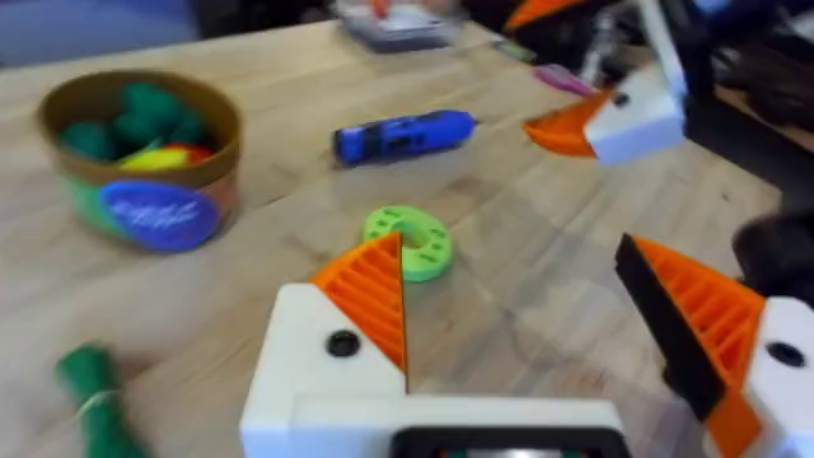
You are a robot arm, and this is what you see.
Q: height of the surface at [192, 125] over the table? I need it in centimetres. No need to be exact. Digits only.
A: 8
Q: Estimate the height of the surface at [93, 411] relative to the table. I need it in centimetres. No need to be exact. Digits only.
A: 2
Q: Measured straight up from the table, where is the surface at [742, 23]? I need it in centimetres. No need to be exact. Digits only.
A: 28
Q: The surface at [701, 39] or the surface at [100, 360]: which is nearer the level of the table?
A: surface at [100, 360]
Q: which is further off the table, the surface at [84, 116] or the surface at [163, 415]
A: surface at [84, 116]
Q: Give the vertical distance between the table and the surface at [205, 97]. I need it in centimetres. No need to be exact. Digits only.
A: 9
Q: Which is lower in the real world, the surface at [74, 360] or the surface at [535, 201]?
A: surface at [535, 201]
